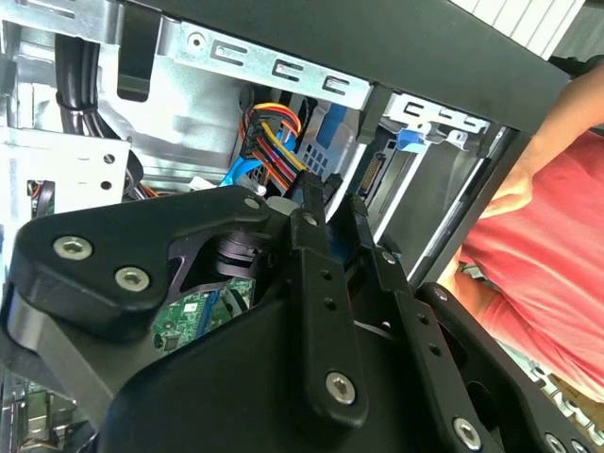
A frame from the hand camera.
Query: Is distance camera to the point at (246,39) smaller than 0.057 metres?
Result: No
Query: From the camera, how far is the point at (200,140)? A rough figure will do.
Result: 0.31 metres
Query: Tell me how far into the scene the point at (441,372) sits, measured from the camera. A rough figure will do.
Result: 0.08 metres
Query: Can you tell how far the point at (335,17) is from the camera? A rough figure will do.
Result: 0.13 metres
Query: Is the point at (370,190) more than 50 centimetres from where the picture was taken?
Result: No
